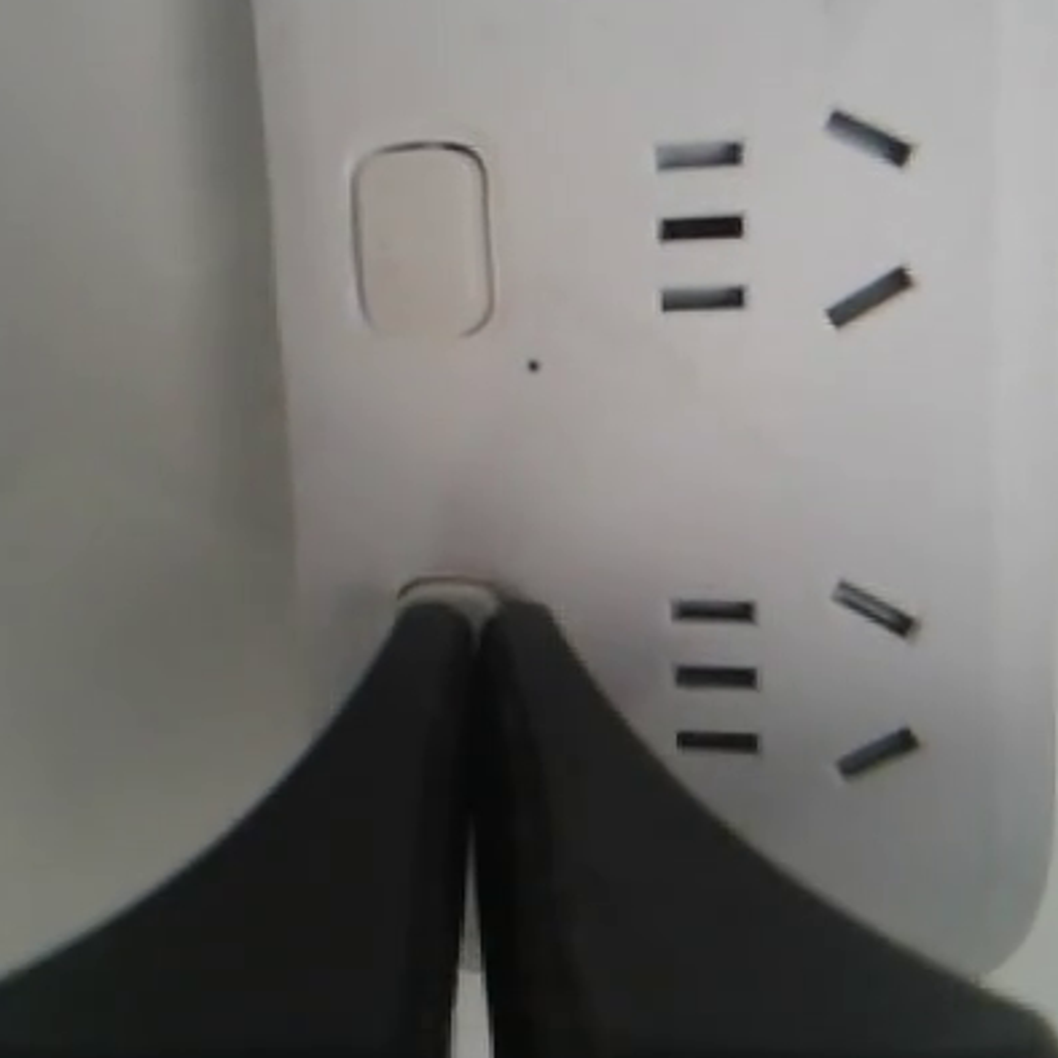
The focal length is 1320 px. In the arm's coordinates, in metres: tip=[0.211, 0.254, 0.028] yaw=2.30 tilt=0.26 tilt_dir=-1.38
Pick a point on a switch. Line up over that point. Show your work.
Switch: pixel (420, 197)
Where the gripper would land: (534, 597)
Error right in the image: about -0.008 m
Error up in the image: about 0.048 m
Image right, in the arm's axes = (cos(yaw), sin(yaw)) = (cos(2.30), sin(2.30)) = (-0.666, 0.746)
Image up, in the arm's axes = (-sin(yaw), cos(yaw)) = (-0.746, -0.666)
Move = error right * image right + error up * image up = -0.008 * (-0.666, 0.746) + 0.048 * (-0.746, -0.666) = (-0.030, -0.038) m
Target = tip + move = (0.211, 0.254) + (-0.030, -0.038) = (0.181, 0.216) m
Length of the move = sqrt((-0.030)^2 + (-0.038)^2) = 0.048 m
Lined up to begin with (within 0.02 m)? 0.048 >= 0.02, so no
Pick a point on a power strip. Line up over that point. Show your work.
Power strip: pixel (659, 103)
Where the gripper would land: (534, 597)
Error right in the image: about 0.012 m
Error up in the image: about 0.057 m
Image right, in the arm's axes = (cos(yaw), sin(yaw)) = (cos(2.30), sin(2.30)) = (-0.666, 0.746)
Image up, in the arm's axes = (-sin(yaw), cos(yaw)) = (-0.746, -0.666)
Move = error right * image right + error up * image up = 0.012 * (-0.666, 0.746) + 0.057 * (-0.746, -0.666) = (-0.051, -0.029) m
Target = tip + move = (0.211, 0.254) + (-0.051, -0.029) = (0.160, 0.225) m
Length of the move = sqrt((-0.051)^2 + (-0.029)^2) = 0.059 m
Lined up to begin with (within 0.02 m)? 0.059 >= 0.02, so no
